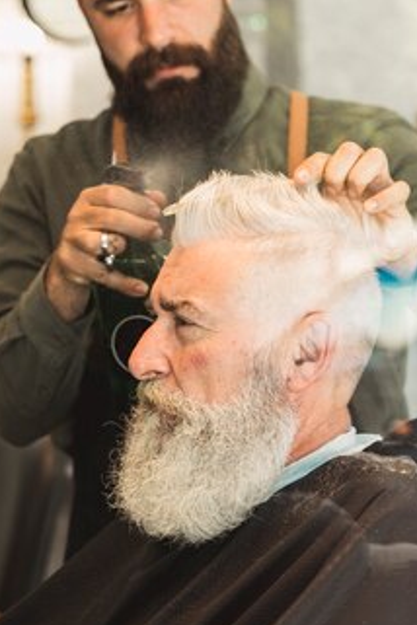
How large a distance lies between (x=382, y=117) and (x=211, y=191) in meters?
0.36

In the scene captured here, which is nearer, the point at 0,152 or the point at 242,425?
the point at 242,425

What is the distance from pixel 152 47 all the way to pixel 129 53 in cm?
4

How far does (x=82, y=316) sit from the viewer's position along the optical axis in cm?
238

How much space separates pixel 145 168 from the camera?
2.38m

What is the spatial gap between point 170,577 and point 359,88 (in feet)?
2.98

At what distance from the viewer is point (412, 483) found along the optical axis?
204 cm

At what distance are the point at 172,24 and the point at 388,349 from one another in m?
0.48

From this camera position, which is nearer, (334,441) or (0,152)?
(334,441)

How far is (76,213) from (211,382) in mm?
396

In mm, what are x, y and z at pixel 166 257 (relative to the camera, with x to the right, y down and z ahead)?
(-47, -62, 2203)

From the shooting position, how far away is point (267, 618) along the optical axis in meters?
1.99

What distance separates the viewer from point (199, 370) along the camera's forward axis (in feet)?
6.88

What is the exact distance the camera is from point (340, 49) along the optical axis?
3.04 metres

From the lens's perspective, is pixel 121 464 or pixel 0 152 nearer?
pixel 121 464

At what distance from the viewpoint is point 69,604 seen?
7.77 ft

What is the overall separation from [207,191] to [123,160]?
21 cm

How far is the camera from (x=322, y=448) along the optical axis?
2105 mm

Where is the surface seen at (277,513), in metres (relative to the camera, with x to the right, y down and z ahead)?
(0.07, 0.22, 2.10)

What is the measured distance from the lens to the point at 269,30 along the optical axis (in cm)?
262

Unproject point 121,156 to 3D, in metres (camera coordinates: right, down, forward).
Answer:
(-0.11, -0.19, 2.40)
